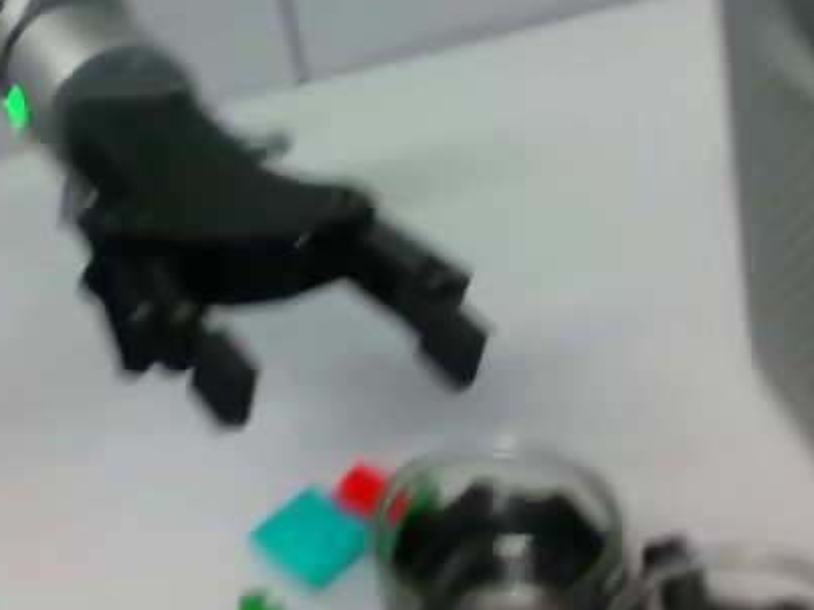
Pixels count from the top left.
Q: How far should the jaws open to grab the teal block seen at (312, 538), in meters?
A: 0.032
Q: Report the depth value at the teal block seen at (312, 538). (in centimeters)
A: 41.9
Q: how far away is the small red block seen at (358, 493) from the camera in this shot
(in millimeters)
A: 440
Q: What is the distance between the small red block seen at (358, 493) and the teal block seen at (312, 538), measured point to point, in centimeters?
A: 2.9
